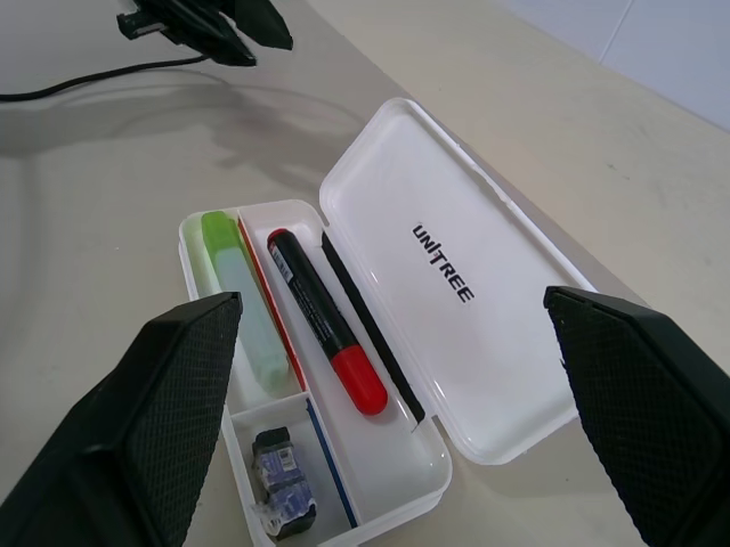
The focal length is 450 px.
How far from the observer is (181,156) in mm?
363

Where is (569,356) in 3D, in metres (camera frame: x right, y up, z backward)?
(0.044, -0.017, -0.093)

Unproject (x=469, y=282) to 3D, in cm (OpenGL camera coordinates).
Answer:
(5.9, -0.5, -23.6)

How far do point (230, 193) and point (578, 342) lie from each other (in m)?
0.302

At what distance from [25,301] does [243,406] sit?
5.52 inches

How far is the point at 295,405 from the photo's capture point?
0.221 m

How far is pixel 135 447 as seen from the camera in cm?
5.7

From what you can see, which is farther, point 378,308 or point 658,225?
point 658,225

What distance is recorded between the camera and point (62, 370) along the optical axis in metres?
0.225

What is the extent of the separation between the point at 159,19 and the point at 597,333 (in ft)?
1.031

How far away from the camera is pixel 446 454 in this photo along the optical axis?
0.705ft

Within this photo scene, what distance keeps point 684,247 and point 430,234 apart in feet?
0.929

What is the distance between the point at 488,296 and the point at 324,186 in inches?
5.51

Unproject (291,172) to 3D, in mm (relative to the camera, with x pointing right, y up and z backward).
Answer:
(-55, 84, -374)

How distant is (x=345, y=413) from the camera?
0.231m

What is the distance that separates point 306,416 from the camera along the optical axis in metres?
0.225

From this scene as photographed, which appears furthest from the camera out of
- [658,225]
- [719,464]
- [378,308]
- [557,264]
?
[658,225]

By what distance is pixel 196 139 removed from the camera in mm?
382

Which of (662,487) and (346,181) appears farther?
(346,181)

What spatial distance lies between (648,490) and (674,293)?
0.345 meters

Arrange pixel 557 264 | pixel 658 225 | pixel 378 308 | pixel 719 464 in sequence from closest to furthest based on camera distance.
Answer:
pixel 719 464
pixel 557 264
pixel 378 308
pixel 658 225

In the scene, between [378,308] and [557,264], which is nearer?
[557,264]

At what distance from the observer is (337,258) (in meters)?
0.291
